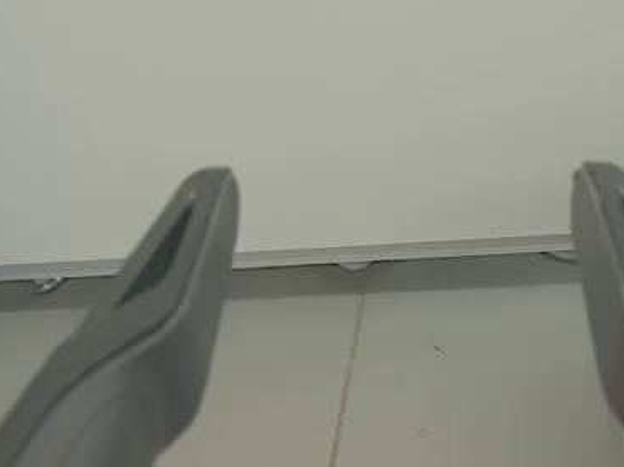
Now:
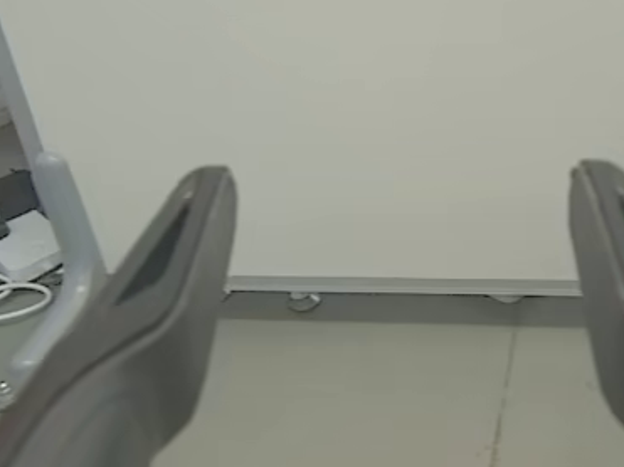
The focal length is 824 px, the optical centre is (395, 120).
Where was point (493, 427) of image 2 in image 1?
[339, 399]
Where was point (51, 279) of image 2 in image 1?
out of view
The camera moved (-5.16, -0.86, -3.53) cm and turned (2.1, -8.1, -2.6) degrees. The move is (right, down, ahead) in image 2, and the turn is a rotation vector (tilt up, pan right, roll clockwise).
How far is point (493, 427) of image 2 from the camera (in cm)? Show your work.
In image 1: (339, 399)
Lens distortion: small
With the camera's turn undone = (339, 399) rotated by (-2.1, 8.1, 2.6) degrees = (442, 433)
Parallax in x = 442 - 493 = -51 px
Pixels from centre = 442 - 395 = 47 px
Depth = (focal length * move right - pixels from centre * move ahead) / parallax = (824 * (-5.16) - 47 * (-3.53)) / (-51) = (-4251.84 - (-165.91)) / (-51) = -4085.93 / (-51) = 80.1 cm
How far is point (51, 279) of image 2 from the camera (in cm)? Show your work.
In image 1: out of view, so can't triangulate
Depth by eye ≈ 112.5 cm
